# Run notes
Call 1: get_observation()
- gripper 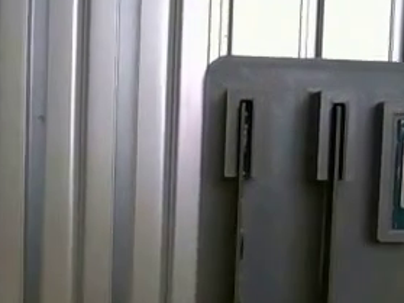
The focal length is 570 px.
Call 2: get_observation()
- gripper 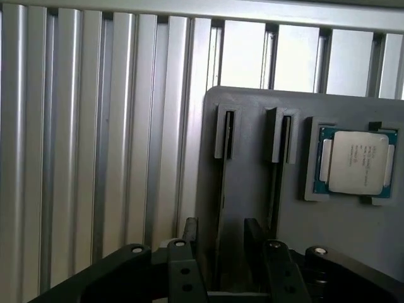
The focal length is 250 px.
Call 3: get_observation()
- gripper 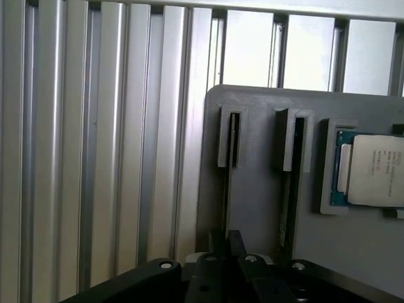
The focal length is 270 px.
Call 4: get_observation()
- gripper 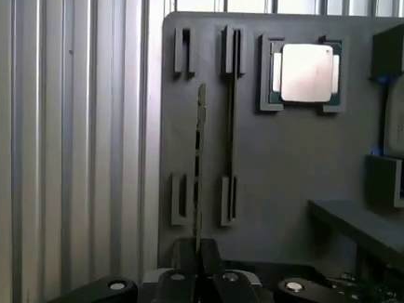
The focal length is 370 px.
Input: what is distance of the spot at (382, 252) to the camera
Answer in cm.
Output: about 19.9 cm
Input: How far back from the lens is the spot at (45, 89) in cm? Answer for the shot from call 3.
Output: about 18.0 cm
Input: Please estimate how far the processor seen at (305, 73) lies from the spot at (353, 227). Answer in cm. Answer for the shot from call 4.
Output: about 11.4 cm
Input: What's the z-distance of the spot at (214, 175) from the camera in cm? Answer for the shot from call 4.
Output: about 28.7 cm
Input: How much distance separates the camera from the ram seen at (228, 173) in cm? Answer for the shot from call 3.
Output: about 15.5 cm
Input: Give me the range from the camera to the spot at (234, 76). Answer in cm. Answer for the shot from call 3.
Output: about 17.9 cm
